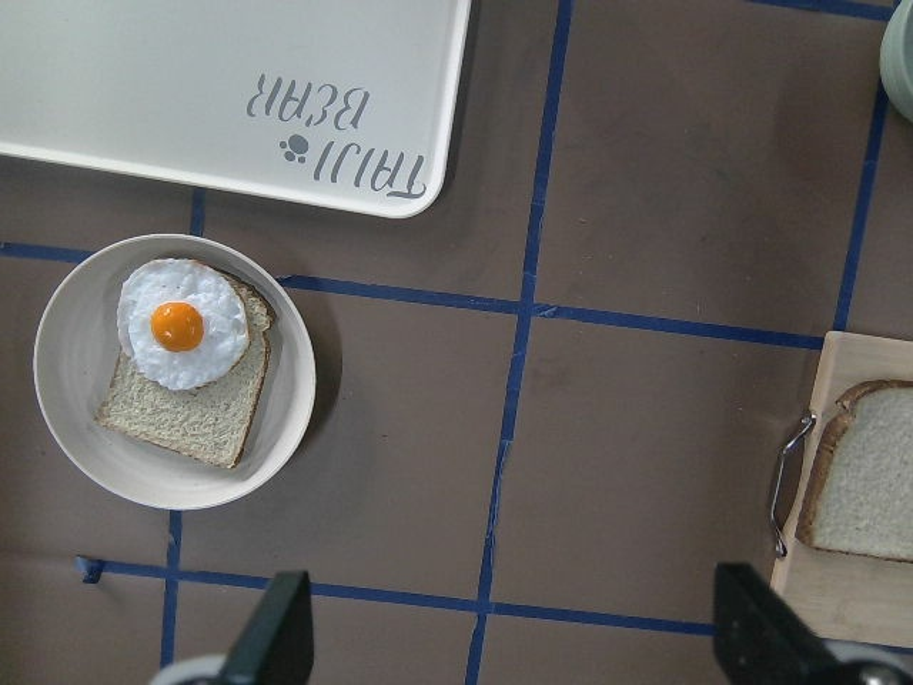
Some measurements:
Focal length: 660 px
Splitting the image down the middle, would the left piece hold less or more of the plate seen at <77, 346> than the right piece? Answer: more
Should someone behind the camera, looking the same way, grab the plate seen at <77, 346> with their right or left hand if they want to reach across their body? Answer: right
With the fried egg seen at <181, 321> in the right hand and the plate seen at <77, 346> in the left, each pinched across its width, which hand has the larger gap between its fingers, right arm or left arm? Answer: left arm
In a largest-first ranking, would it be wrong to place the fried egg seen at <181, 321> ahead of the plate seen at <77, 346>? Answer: yes
